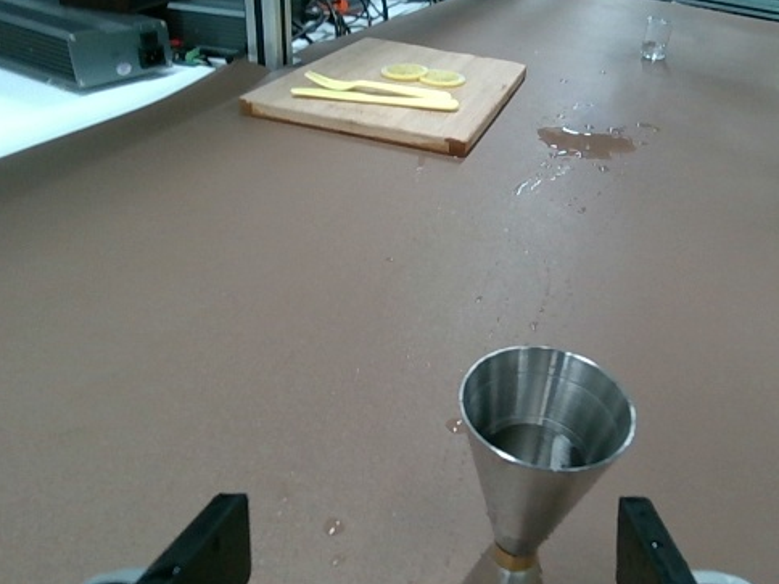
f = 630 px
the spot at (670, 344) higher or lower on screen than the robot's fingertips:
higher
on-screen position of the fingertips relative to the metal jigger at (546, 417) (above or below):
below
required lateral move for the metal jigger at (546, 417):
right
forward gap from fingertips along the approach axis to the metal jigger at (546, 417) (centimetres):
2.8
